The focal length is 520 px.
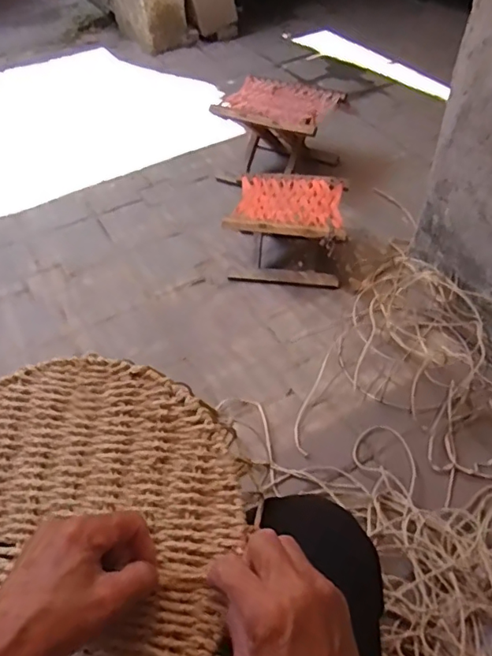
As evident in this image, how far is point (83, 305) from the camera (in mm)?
1310

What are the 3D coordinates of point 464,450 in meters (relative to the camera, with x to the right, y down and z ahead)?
(0.438, 0.245, 1.041)

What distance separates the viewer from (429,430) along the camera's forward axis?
1029 mm

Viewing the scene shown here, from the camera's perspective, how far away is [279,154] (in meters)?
1.754

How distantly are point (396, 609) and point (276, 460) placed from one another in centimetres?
32.2

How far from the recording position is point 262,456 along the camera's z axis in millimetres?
1008

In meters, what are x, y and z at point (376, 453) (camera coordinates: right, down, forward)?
(0.256, 0.247, 1.021)

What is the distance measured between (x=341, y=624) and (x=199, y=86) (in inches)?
91.12

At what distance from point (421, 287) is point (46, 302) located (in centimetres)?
94.1

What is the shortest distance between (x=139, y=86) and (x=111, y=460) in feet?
7.197

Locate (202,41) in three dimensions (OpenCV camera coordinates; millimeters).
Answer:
(-217, -1421, 2581)

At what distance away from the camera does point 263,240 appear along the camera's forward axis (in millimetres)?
1442

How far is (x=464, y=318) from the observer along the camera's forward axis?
125.0 centimetres

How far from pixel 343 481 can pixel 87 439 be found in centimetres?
65.7

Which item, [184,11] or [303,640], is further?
[184,11]

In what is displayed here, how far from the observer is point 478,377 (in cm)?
113.4

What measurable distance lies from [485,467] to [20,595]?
0.948 metres

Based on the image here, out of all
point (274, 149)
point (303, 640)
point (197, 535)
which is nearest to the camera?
point (303, 640)

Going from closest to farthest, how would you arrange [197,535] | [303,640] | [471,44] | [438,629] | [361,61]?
[303,640]
[197,535]
[438,629]
[471,44]
[361,61]

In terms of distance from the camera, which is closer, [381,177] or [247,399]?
[247,399]

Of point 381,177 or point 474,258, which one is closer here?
point 474,258

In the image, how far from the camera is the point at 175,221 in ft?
5.106

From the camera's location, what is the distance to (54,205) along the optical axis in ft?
5.294
